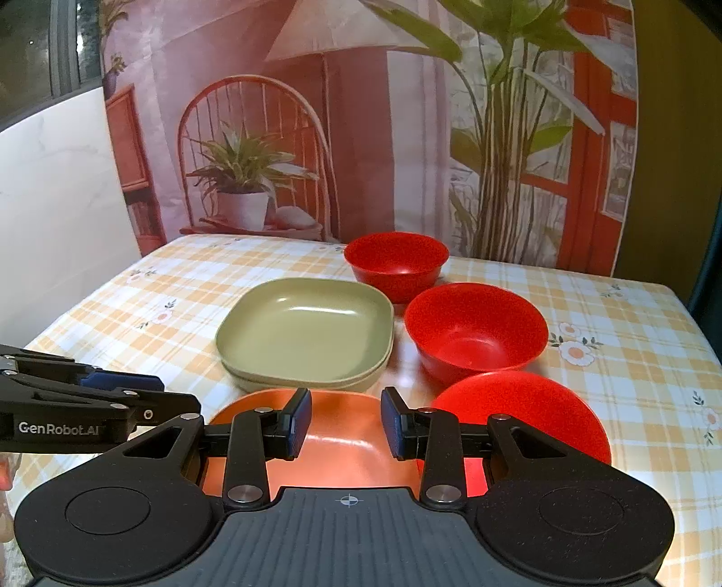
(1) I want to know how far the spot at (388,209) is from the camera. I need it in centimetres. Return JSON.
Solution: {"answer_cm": 57.5}
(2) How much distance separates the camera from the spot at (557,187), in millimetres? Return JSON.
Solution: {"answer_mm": 415}
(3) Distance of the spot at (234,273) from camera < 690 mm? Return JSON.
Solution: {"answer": true}
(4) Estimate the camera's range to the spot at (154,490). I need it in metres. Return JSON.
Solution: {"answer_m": 0.051}
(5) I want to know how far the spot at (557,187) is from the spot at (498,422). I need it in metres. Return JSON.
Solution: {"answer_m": 0.487}
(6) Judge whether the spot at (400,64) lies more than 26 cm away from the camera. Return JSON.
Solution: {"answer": true}
